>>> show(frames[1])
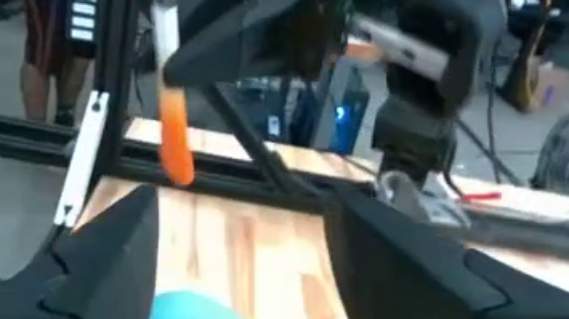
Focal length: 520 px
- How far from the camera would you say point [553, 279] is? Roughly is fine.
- Maybe 64 cm.
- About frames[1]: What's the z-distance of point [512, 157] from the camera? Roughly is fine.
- Estimated at 342 cm.
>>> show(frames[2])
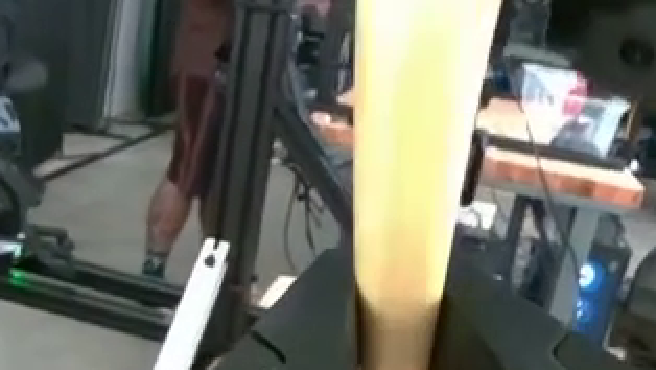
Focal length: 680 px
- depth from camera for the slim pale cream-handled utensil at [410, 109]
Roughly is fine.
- Roughly 7 cm.
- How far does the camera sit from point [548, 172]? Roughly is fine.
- The camera is 152 cm from point [548, 172].
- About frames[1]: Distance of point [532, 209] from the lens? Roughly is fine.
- Estimated at 79 cm.
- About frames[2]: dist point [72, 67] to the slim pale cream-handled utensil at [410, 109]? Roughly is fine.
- approx 366 cm
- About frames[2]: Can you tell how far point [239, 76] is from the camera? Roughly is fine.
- Roughly 52 cm from the viewpoint.
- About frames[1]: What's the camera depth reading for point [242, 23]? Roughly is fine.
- Point [242, 23] sits about 20 cm away.
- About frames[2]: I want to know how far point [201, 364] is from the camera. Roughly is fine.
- It's about 57 cm away.
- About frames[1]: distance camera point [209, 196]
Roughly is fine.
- Approximately 62 cm.
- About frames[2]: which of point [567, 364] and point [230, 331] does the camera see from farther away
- The more distant is point [230, 331].
